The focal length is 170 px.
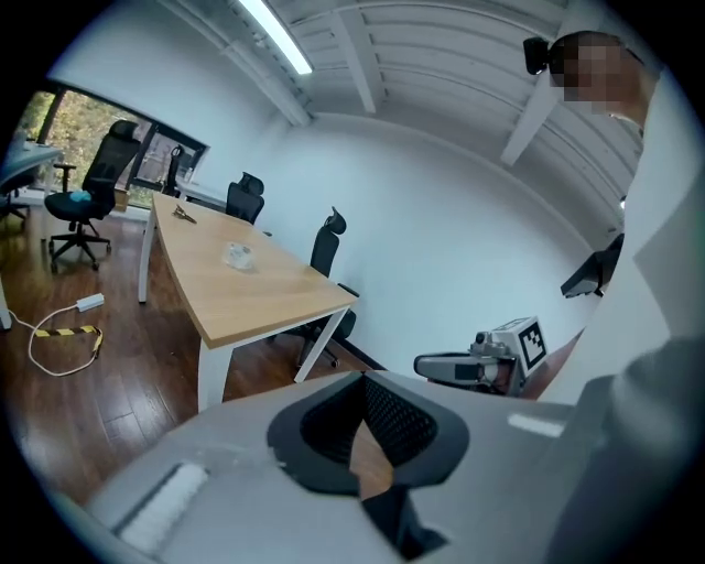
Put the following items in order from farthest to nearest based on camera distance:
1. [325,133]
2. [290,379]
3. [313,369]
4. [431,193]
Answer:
[325,133], [431,193], [313,369], [290,379]

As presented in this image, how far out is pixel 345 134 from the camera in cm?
171.9

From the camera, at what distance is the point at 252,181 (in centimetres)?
134.0

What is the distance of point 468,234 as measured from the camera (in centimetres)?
137.3

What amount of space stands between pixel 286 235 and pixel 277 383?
5.515ft

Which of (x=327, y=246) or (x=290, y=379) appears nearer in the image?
(x=290, y=379)

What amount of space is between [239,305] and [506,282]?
76.25 inches

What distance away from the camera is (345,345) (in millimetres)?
1792

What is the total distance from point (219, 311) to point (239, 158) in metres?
3.094

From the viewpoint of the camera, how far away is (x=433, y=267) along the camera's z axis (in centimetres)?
148.6

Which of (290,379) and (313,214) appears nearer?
(290,379)

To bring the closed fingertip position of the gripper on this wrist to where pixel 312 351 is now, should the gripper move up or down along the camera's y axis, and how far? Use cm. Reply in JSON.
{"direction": "down", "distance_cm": 36.7}

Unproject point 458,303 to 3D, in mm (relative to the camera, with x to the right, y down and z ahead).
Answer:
(966, 175, 1421)

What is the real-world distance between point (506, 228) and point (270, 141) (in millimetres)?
3517

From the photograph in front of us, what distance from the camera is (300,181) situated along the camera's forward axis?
1.904 meters

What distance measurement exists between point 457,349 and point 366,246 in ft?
4.555

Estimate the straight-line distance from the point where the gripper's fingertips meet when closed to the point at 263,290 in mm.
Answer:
437

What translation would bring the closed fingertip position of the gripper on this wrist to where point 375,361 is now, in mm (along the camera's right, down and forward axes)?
(191, 770, 1567)

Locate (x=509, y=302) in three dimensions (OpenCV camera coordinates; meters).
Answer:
(1.472, 0.167, 1.262)

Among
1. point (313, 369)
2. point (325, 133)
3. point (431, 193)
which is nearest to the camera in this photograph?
point (313, 369)

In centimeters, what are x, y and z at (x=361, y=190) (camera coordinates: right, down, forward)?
(6.0, -104.2, 167.2)

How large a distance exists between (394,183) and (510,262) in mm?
1412

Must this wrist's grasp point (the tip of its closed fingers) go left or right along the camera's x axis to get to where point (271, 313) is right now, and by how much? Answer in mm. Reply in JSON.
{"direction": "left", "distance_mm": 212}

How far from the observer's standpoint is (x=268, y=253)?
77.8 centimetres

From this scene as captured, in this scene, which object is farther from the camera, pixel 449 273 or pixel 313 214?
pixel 313 214

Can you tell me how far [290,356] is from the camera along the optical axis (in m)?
1.233

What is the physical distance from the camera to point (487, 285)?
1333 millimetres
